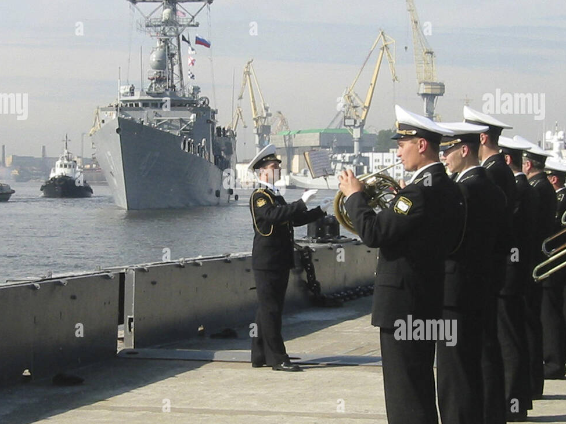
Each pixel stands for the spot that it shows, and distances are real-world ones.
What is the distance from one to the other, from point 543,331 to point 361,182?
11.1 feet

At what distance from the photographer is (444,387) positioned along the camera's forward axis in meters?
5.68

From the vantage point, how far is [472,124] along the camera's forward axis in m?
6.22

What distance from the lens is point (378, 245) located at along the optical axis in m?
5.11

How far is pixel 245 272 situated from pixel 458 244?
6.15 meters

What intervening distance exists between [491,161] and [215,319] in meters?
4.97

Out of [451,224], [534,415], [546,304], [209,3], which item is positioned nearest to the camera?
[451,224]

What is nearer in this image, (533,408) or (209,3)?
(533,408)

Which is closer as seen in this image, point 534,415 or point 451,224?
point 451,224

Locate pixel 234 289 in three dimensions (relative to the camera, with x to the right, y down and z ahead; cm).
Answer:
(-54, 86, 1136)

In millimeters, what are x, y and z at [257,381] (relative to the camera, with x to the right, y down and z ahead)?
(-201, 1330, 8035)

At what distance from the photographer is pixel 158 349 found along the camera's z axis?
369 inches

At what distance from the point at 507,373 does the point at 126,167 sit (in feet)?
177

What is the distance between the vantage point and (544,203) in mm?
7769

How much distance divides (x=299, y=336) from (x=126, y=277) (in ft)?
7.29

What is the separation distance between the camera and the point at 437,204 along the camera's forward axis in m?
5.17

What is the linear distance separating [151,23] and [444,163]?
69606 mm

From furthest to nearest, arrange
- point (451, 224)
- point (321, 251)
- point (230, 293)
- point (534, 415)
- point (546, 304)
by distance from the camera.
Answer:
point (321, 251) → point (230, 293) → point (546, 304) → point (534, 415) → point (451, 224)

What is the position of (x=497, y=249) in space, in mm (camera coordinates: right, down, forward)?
(1344, 233, 6452)

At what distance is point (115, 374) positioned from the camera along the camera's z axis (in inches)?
326

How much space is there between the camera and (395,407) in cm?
526

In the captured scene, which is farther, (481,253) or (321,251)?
(321,251)

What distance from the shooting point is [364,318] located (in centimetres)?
1208
